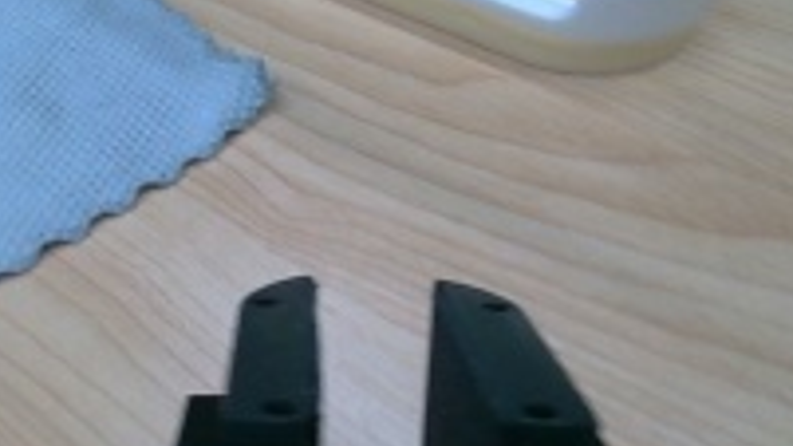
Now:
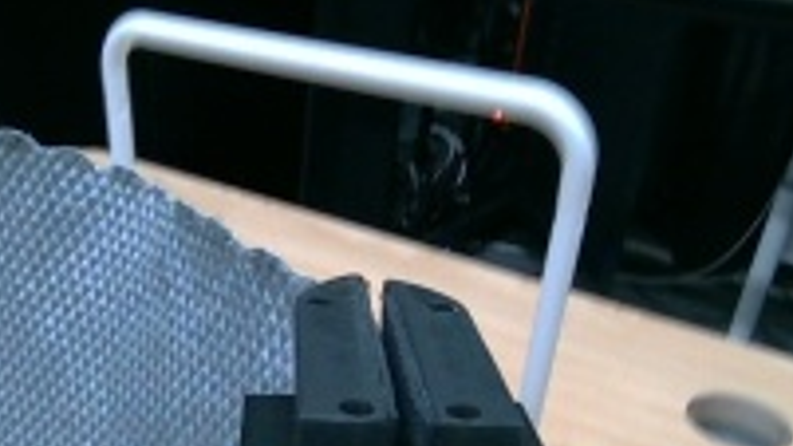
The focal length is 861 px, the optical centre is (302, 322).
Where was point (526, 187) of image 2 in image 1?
out of view
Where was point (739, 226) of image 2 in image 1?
out of view
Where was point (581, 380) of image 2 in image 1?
out of view
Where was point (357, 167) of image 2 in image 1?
out of view
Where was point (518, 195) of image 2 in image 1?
out of view
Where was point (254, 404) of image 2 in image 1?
on the gripper
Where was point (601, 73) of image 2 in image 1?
out of view
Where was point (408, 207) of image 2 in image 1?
out of view
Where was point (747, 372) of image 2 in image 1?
out of view
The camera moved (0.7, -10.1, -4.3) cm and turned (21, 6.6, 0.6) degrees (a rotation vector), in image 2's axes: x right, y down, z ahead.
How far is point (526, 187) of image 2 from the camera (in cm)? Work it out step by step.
Same point in image 1: out of view, so can't triangulate
Depth by eye ≈ 208.3 cm
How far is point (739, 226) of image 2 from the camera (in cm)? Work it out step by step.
Same point in image 1: out of view, so can't triangulate
Depth by eye ≈ 186.7 cm
